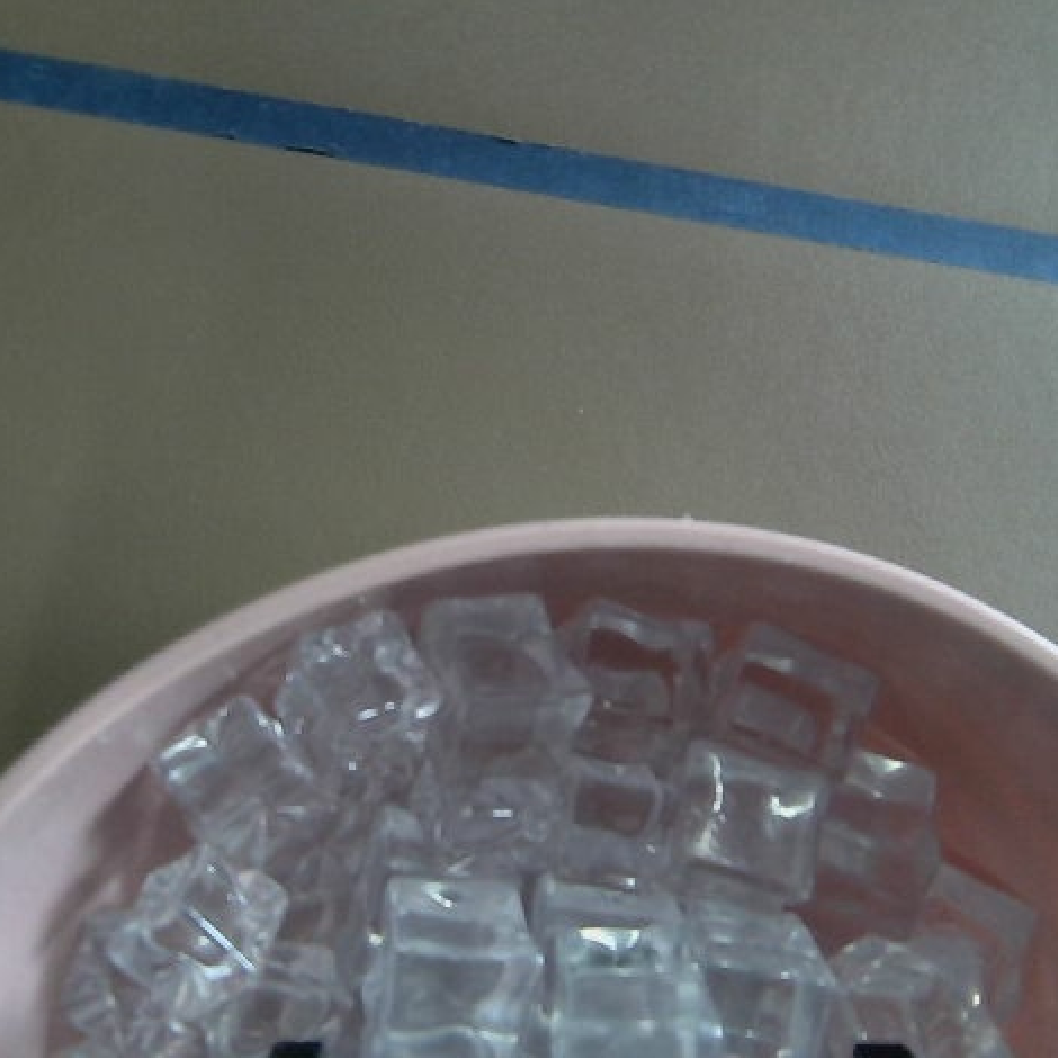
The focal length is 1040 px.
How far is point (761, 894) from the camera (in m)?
0.173
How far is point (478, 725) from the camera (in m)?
0.167
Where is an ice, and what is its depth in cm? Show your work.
Position in the image: (795, 703)
Edges: (714, 668), (855, 732)
Apparent size = sqrt((855 - 714)^2 + (732 - 668)^2) = 155 px
Actual size: about 2.6 cm
Depth = focal length * actual size / apparent size = 1040 * 2.6 / 155 = 17.4 cm
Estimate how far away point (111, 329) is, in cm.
21.3
